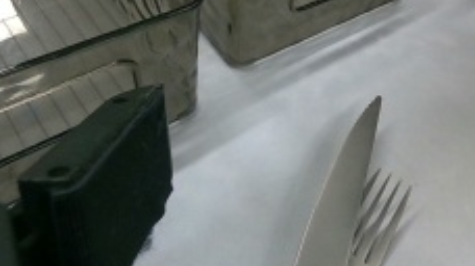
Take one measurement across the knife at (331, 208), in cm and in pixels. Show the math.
Physical span ~ 1.8 cm
Endpoints: (317, 205), (356, 214)
Apparent span = sqrt((356 - 317)**2 + (214 - 205)**2) = 40 px
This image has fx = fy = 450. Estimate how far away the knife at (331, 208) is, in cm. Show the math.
Distance = focal length * physical span / apparent span = 450 * 1.8 / 40 = 20.2 cm
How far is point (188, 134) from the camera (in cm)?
23.1
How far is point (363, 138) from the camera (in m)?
0.22
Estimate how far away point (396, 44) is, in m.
0.30
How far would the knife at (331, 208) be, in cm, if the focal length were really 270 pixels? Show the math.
Distance = focal length * physical span / apparent span = 270 * 1.8 / 40 = 12.2 cm
